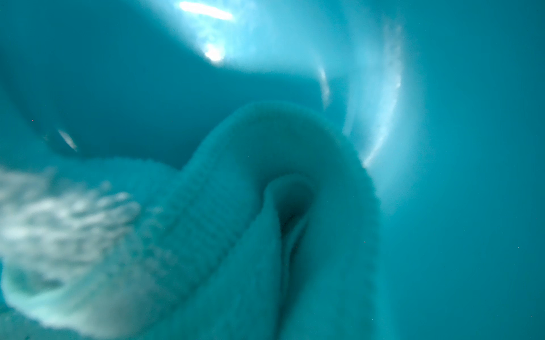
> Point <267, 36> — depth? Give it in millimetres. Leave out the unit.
64
